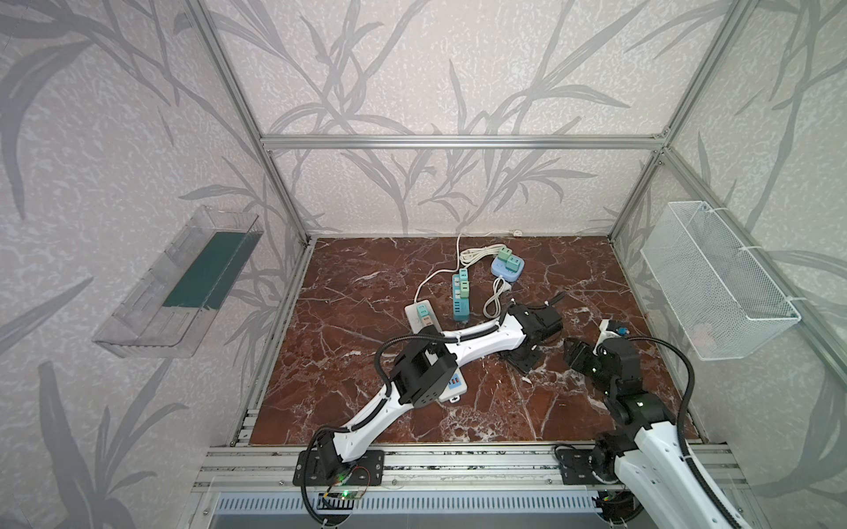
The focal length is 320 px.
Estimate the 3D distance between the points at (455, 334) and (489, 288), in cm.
50.9
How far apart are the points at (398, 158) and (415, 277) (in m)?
0.400
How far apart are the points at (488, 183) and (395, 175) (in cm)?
31.9
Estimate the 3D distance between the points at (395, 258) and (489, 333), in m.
0.645
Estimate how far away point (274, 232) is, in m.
1.096
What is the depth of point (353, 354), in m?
0.948
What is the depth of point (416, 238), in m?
1.249
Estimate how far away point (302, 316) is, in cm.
103.0
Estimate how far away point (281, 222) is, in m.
1.140
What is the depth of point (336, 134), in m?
0.972
